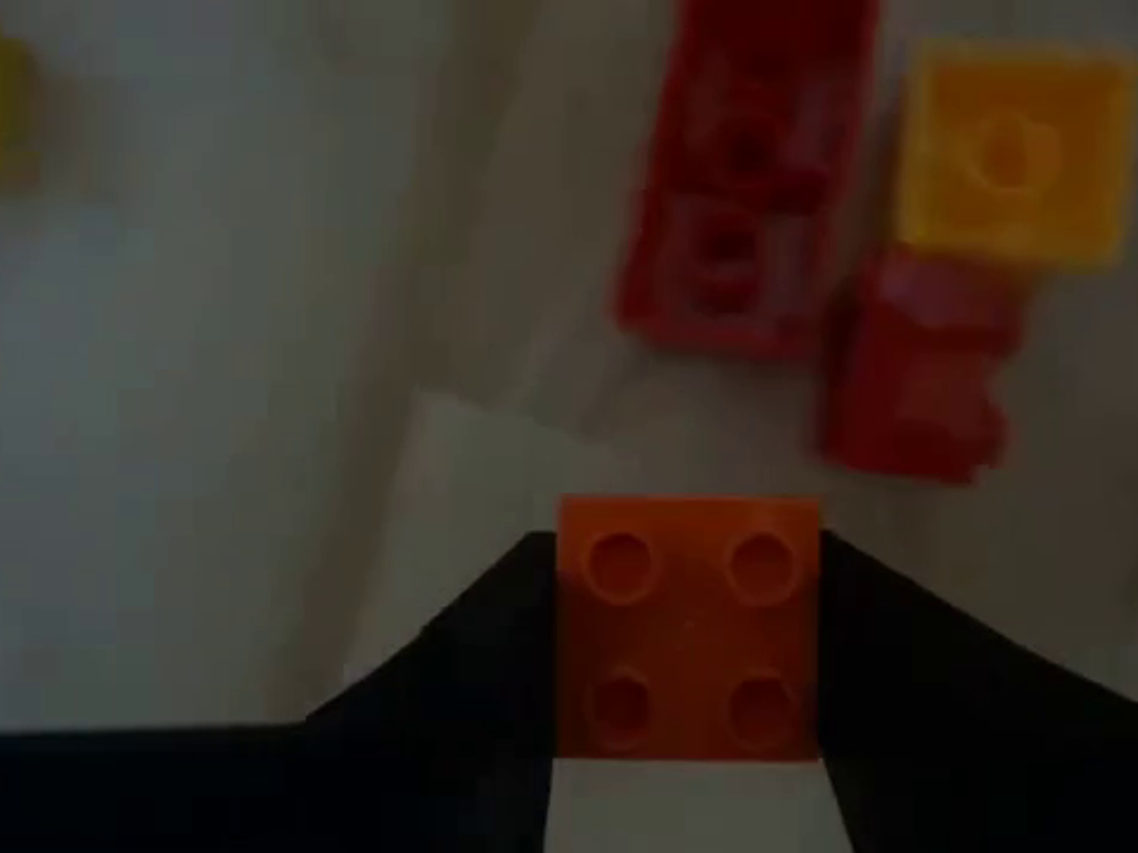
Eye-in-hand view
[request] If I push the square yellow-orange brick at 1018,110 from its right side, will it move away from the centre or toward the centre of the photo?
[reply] toward the centre
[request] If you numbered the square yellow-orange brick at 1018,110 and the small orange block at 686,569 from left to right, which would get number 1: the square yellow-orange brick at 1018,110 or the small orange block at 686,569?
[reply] the small orange block
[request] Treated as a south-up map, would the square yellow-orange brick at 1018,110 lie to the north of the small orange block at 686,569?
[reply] no
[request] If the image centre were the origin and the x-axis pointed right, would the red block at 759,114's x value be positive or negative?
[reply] positive
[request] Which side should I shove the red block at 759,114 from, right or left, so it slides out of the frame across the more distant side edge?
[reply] right
